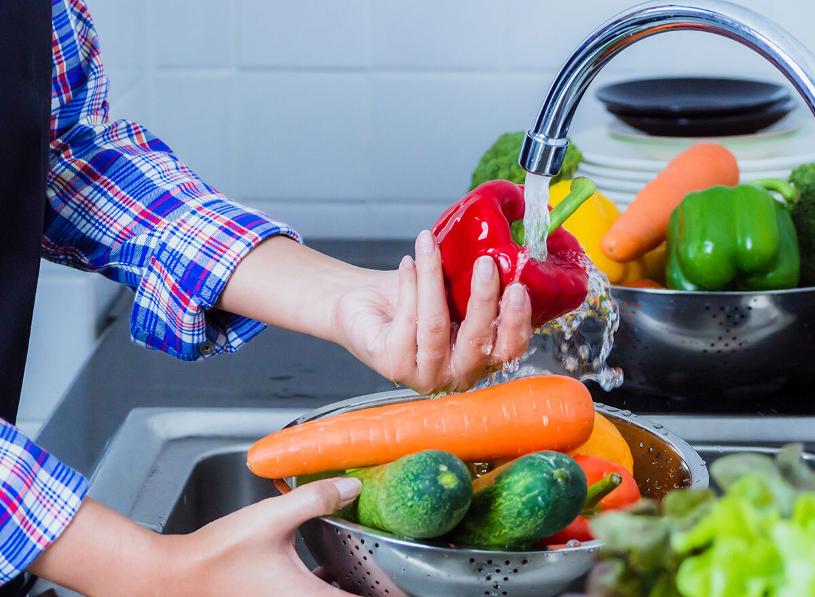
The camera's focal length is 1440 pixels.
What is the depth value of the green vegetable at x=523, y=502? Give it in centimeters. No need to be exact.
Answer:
That's 68 centimeters.
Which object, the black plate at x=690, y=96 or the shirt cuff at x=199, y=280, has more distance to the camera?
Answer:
Farther: the black plate
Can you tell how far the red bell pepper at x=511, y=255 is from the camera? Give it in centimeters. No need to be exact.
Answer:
Close to 78 centimeters.
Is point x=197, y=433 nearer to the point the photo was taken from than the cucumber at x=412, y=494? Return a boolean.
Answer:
False
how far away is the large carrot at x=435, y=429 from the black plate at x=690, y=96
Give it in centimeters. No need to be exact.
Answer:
Close to 55 centimeters.
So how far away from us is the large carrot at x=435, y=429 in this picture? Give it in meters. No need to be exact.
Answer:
0.80 meters.
